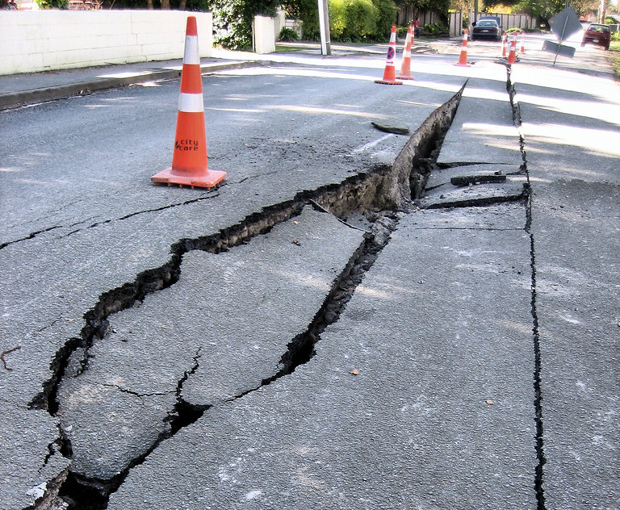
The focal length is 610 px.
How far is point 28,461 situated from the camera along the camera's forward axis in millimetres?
1898

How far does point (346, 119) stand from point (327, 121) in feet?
1.03

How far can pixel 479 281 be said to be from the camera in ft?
11.7

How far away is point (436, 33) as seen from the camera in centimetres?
5097

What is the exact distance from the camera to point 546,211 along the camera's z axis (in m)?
4.80

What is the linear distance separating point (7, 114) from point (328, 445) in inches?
279

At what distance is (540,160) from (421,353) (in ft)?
14.1

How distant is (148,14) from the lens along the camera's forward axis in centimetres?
1484

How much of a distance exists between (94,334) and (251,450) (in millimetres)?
1024

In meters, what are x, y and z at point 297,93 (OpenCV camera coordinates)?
(-0.21, -2.72, 10.32)

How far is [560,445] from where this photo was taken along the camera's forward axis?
2.18 metres

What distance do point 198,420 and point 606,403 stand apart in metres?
1.60

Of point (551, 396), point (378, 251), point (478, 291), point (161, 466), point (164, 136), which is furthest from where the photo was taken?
point (164, 136)

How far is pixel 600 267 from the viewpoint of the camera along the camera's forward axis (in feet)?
12.5

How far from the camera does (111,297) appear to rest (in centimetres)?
295

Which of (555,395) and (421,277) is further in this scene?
(421,277)

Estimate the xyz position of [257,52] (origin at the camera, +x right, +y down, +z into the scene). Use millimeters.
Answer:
(-1756, -6718, 20391)

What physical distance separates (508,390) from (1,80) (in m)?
10.1

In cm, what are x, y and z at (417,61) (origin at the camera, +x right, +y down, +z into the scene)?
(353, -633, 2011)

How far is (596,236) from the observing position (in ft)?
14.2

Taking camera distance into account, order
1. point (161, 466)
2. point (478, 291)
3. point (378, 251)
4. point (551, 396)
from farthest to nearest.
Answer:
1. point (378, 251)
2. point (478, 291)
3. point (551, 396)
4. point (161, 466)

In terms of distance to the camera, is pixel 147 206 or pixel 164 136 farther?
pixel 164 136
